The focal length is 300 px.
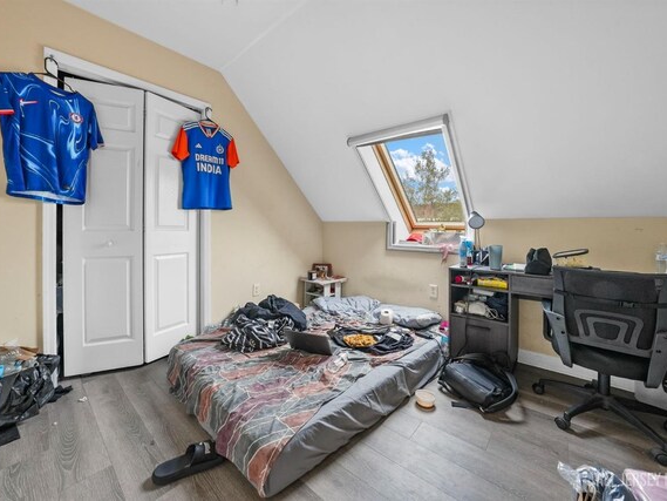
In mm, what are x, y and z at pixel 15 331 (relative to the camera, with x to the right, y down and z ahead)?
(-2061, 523, 1881)

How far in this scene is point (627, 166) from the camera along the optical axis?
6.49 ft

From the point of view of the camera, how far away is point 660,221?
2097 millimetres

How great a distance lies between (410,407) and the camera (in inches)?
74.1

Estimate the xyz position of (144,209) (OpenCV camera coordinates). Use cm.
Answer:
(-149, -32, 232)

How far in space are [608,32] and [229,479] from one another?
9.17 feet

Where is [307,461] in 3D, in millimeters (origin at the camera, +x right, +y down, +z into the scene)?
(-116, 927, 1317)

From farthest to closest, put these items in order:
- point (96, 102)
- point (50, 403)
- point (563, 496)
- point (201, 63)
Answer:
1. point (201, 63)
2. point (96, 102)
3. point (50, 403)
4. point (563, 496)

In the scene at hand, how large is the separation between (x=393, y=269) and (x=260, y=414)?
7.45 feet

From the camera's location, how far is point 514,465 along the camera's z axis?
56.0 inches

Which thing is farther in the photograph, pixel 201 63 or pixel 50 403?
pixel 201 63

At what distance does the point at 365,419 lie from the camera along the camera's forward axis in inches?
63.4

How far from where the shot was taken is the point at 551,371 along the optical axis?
2430mm

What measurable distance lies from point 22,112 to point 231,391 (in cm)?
210

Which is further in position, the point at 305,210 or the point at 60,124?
the point at 305,210

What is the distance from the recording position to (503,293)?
2.36m

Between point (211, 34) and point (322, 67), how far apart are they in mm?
913

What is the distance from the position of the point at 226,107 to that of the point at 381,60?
5.17ft

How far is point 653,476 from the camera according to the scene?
98cm

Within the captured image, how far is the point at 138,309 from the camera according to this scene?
2323 mm

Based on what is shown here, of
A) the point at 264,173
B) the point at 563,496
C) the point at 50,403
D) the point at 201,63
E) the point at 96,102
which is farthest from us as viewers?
the point at 264,173

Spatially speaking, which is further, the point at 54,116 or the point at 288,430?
the point at 54,116

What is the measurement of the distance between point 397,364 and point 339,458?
0.71m
